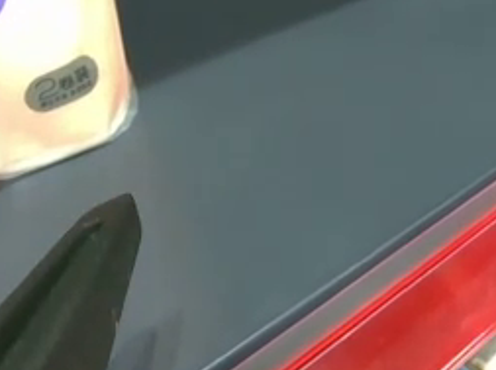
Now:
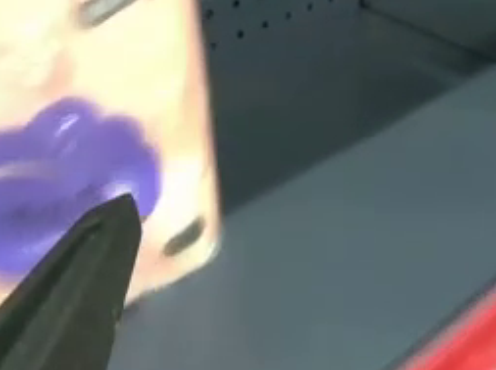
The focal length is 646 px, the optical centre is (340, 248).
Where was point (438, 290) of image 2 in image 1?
[445, 169]
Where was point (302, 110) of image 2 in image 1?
out of view
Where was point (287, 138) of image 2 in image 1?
[243, 6]
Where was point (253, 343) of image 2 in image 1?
[168, 238]
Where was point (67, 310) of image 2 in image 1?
on the gripper
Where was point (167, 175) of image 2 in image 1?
out of view
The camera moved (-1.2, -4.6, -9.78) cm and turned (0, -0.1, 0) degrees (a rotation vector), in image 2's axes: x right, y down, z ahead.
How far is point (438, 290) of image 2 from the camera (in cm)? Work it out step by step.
Match in image 1: (445, 169)
Lens distortion: small
Without the rotation = (445, 169) rotated by (0, 0.1, 0) degrees = (446, 169)
Disparity in y = 169 - 290 = -121 px
Pixels from centre = 169 - 248 = -79 px
Depth = (focal length * move down - pixels from centre * move ahead) / disparity = (646 * (-4.6) - (-79) * (-9.78)) / (-121) = (-2971.6 - 772.62) / (-121) = -3744.22 / (-121) = 30.9 cm
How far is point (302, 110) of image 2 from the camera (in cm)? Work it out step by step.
Match in image 1: out of view, so can't triangulate
Depth by eye ~ 42.4 cm
